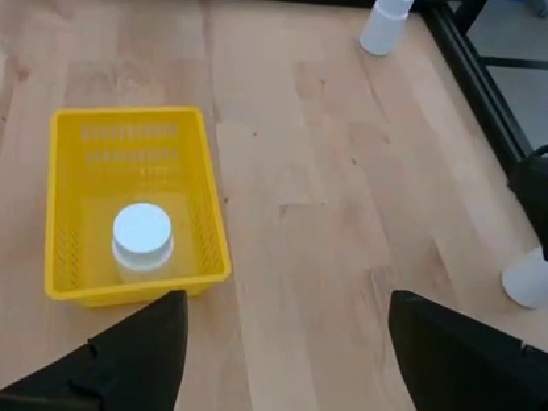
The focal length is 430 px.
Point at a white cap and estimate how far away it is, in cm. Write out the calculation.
Pixel: (142, 237)
Opposite edges: (142, 203), (142, 268)
Apparent size = 268 − 203 = 65 px
Real size ≈ 4.1 cm
Distance = focal length × real size ÷ apparent size = 430 × 4.1 ÷ 65 = 27.1 cm
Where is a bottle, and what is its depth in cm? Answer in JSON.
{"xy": [538, 282], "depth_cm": 34.0}
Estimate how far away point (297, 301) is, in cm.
33.5
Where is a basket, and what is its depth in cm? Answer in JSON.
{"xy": [131, 157], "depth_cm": 35.4}
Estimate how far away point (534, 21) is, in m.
2.334
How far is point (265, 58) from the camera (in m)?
0.475
